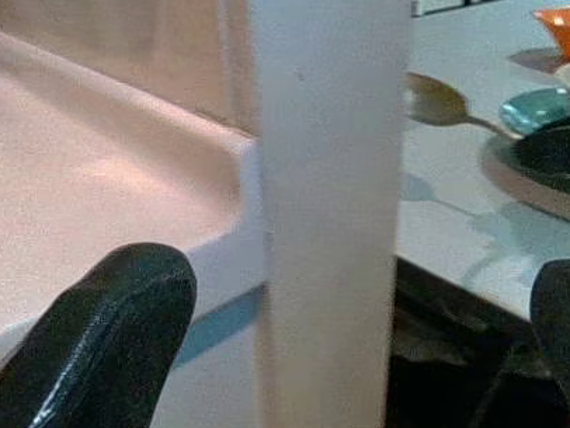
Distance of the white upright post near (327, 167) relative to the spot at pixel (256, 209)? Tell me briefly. Estimated: 4.3 centimetres.
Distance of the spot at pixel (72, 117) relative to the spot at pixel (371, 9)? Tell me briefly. Estimated: 21.3 centimetres.
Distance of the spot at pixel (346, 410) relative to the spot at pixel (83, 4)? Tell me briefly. Estimated: 29.8 centimetres.
